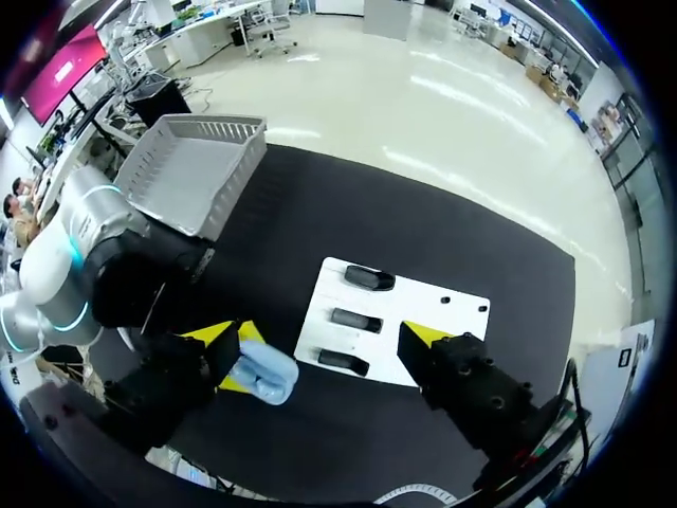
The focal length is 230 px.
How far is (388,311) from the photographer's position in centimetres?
30.3

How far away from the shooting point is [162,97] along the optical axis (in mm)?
1092

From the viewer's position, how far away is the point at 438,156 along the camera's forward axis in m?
1.331

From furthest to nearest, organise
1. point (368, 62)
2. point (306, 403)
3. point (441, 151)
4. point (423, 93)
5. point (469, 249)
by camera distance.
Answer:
point (368, 62) → point (423, 93) → point (441, 151) → point (469, 249) → point (306, 403)

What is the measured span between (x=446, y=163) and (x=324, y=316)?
1.474 meters

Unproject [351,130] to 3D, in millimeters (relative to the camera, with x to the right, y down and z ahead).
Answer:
(183, -829, 1433)

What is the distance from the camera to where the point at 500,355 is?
0.268m

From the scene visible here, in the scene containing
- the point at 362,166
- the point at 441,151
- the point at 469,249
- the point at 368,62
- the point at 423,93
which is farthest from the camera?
the point at 368,62

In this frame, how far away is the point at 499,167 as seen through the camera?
129.6 cm

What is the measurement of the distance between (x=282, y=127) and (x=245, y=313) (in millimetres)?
1539

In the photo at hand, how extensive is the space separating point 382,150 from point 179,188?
1.290 meters

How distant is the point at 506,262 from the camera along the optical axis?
32.1 cm

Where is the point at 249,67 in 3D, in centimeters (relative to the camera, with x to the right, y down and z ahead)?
(-91.3, -214.6, 190.1)

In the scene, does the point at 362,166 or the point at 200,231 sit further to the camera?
the point at 362,166

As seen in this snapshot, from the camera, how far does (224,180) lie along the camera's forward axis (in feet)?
0.966

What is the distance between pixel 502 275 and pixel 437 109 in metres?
1.867

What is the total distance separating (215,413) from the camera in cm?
25.7

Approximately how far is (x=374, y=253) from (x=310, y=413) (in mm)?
263

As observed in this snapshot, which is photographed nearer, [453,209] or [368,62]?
[453,209]

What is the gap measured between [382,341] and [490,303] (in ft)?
0.677

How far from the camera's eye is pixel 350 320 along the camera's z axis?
28.1cm

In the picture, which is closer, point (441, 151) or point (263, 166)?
point (263, 166)

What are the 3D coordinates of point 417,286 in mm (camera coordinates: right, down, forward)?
(137, 58, 313)
